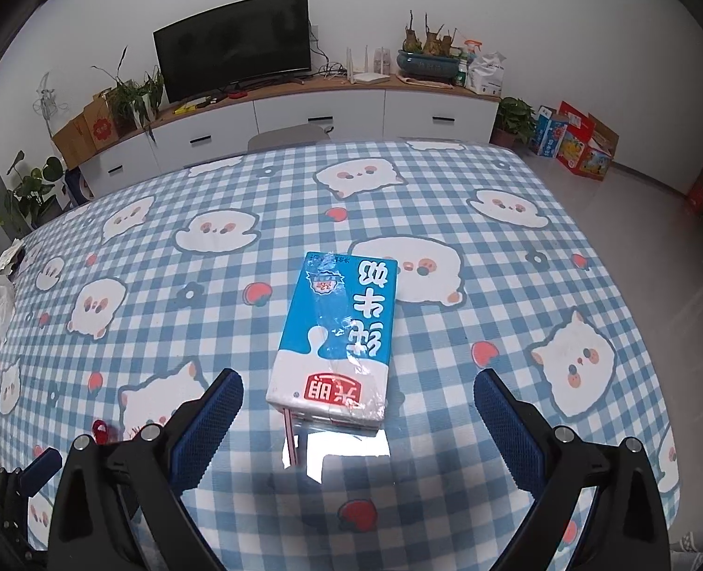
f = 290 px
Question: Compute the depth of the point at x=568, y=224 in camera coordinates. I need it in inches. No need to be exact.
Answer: 12

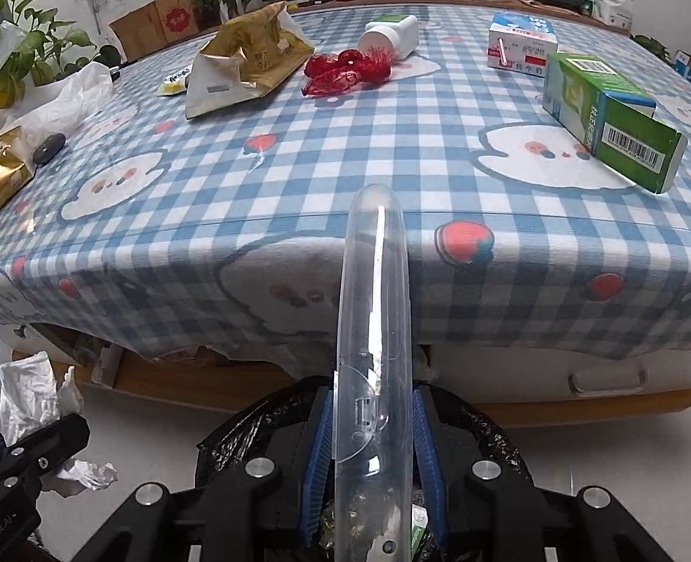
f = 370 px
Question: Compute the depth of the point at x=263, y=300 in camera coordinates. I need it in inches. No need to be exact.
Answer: 8

